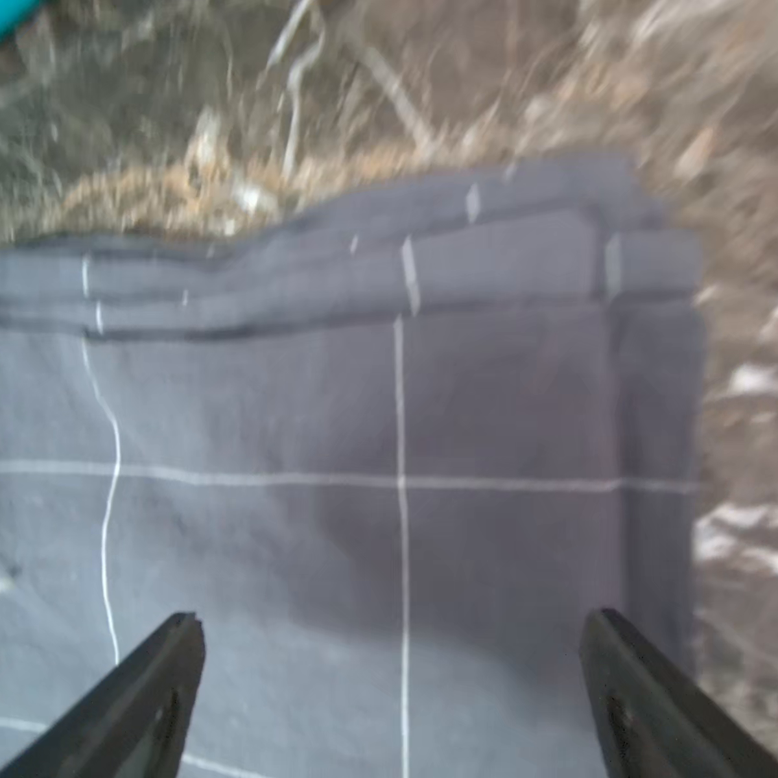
Input: How far ahead of the fingertips is the grey grid-lined cloth @ (x=467, y=476), measured along the gripper's pointing direction? A rough figure will do.
Output: 4cm from the fingertips.
Input: If the end effector should aim straight at the grey grid-lined cloth @ (x=467, y=476), what in-plane move is needed? A rough figure will do.
Output: Correction is 2cm right and 1cm up.
